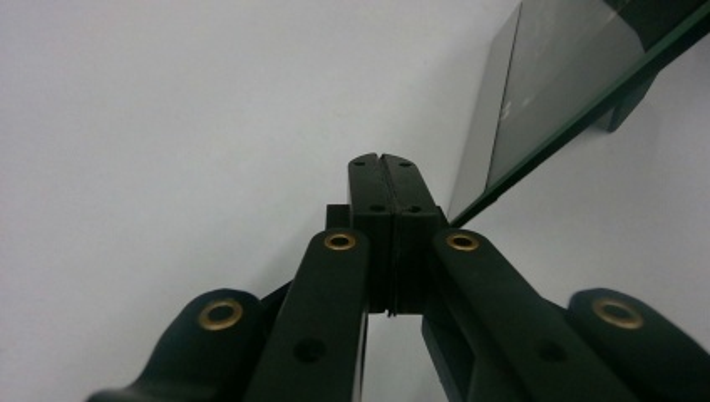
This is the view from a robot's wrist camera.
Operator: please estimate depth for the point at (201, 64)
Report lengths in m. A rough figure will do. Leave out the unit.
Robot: 0.21
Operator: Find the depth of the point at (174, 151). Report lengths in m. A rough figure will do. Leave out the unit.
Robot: 0.17
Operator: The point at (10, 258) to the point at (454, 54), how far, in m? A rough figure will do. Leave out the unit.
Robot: 0.25
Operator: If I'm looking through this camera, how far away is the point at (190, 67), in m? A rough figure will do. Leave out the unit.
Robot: 0.21
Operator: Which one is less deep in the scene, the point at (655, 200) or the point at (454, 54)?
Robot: point at (655, 200)
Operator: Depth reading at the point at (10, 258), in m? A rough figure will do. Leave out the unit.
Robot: 0.14
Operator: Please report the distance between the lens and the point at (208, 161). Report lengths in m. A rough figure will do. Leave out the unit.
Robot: 0.17
